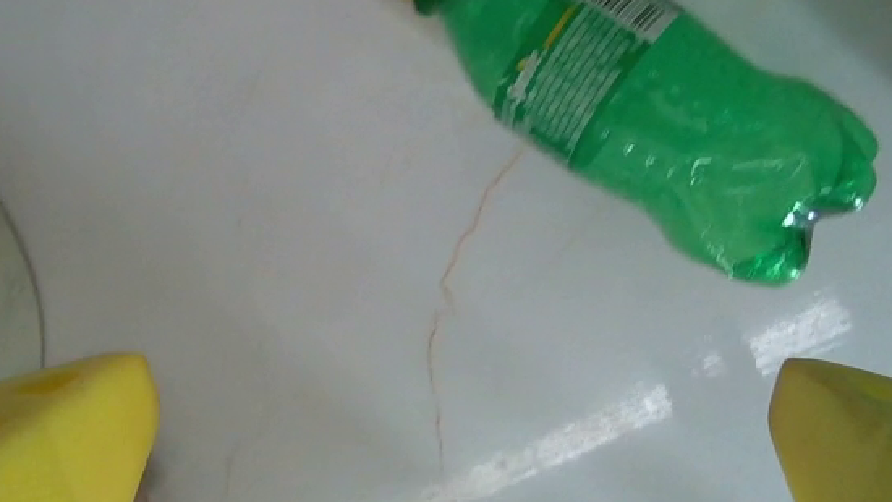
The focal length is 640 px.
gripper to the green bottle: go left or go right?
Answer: Right.
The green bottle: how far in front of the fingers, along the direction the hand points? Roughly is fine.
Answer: 9 centimetres.
